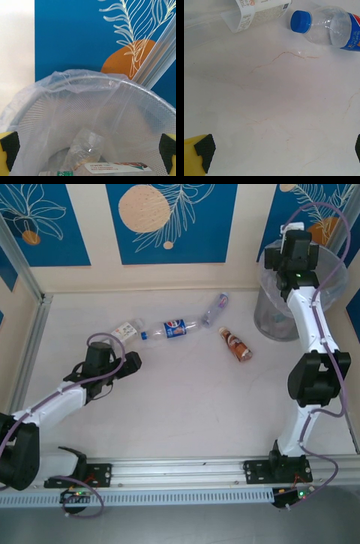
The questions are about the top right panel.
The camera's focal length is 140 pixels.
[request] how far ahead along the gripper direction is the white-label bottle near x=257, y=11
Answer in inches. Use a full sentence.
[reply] To be level with the white-label bottle near x=257, y=11, the gripper must still advance 4.6 inches.
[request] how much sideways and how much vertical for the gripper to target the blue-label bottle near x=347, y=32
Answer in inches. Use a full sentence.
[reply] For a straight-on approach to the blue-label bottle near x=347, y=32, shift the end effector 4.1 inches to the right and 2.0 inches up.
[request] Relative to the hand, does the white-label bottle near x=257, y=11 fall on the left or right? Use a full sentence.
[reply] In the photo, the white-label bottle near x=257, y=11 is found to the left of the gripper.
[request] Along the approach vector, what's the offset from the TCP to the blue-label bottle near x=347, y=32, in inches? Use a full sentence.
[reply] Counting only the direction the gripper points, the blue-label bottle near x=347, y=32 is ahead of the jaw tips by 7.1 inches.
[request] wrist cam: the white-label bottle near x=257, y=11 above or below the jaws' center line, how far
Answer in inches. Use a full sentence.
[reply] Looking through the wrist camera, the vertical separation between the gripper's forward line and the white-label bottle near x=257, y=11 is 3.1 inches up.
